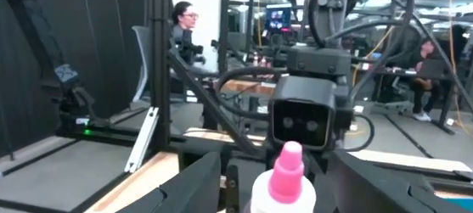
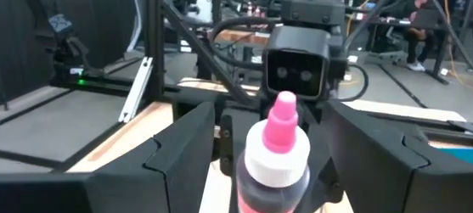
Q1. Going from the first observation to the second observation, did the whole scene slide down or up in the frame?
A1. up

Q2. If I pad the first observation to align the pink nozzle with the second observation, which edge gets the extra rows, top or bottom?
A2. bottom

